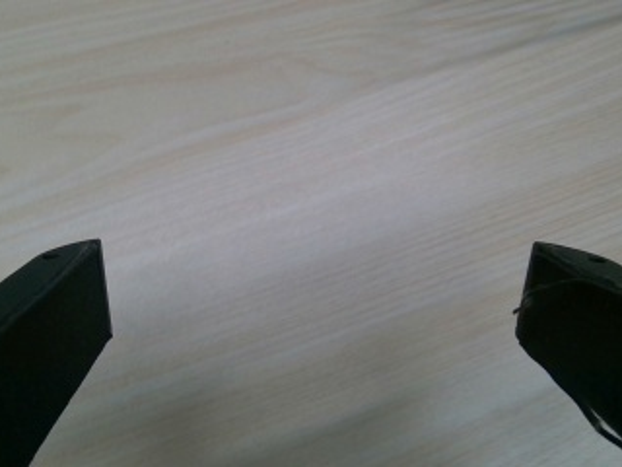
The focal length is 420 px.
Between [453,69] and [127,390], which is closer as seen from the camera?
[127,390]

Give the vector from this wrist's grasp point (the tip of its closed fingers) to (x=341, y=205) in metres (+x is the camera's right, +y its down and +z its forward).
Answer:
(0.011, -0.017, 0.036)

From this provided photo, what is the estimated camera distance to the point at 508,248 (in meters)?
0.147

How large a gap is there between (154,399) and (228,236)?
0.180 feet

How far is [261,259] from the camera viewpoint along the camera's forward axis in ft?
0.451

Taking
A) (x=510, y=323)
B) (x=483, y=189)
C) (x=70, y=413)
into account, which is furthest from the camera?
(x=483, y=189)

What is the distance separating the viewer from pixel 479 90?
0.592 ft

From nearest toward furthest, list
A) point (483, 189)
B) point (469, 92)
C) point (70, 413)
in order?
point (70, 413) < point (483, 189) < point (469, 92)

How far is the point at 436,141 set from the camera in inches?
6.53

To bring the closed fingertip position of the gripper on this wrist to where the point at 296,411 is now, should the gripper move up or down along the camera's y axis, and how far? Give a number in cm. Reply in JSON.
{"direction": "down", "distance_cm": 4.2}

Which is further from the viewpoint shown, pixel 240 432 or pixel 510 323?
pixel 510 323

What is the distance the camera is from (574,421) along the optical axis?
4.92 inches

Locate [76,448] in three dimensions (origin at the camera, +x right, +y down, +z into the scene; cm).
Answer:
(-6.4, 5.8, 10.9)

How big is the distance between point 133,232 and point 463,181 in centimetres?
11.8

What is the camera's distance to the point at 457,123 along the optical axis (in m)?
0.171

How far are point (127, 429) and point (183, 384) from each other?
0.019 meters

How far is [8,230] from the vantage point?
0.135m

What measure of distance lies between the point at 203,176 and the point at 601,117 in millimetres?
160

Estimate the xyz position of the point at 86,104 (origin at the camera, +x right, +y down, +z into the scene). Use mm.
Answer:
(-91, -53, 163)

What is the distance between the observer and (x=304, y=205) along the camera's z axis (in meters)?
0.148

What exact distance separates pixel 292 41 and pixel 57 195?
0.118 meters

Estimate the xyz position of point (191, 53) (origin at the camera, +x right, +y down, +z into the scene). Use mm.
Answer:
(-52, -79, 180)

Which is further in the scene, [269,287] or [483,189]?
[483,189]

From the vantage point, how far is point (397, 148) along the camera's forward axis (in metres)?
0.163

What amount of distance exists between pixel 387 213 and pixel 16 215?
5.09 inches

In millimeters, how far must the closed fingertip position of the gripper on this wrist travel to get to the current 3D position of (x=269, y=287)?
25

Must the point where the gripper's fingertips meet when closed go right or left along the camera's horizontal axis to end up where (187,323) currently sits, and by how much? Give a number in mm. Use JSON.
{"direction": "left", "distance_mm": 37}
